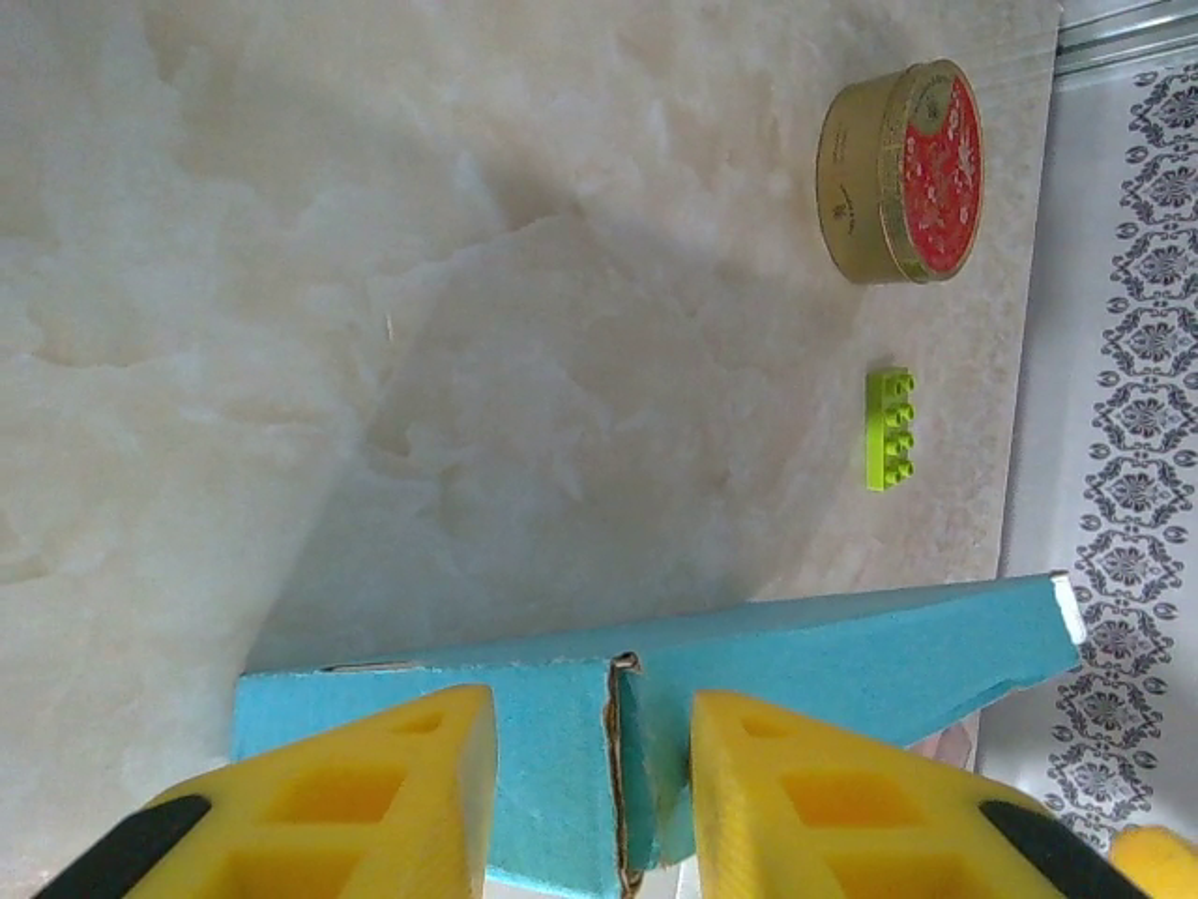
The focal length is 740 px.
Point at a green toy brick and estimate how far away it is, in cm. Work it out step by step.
Position in the image: (888, 388)
Edges: (891, 368), (891, 486)
Size in the image = 486 - 368 = 118 px
Actual size ≈ 6.3 cm
Distance from the camera = focal length × actual size / size in the image = 740 × 6.3 / 118 = 39.5 cm
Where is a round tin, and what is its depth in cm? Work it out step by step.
Position in the image: (901, 139)
Edges: (899, 73), (899, 280)
Size in the image = 280 - 73 = 207 px
Actual size ≈ 8.9 cm
Distance from the camera = focal length × actual size / size in the image = 740 × 8.9 / 207 = 31.8 cm
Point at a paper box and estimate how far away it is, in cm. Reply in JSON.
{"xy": [592, 703], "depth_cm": 9.2}
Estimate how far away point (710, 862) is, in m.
0.081
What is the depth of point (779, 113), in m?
0.312
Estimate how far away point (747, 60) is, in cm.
29.2
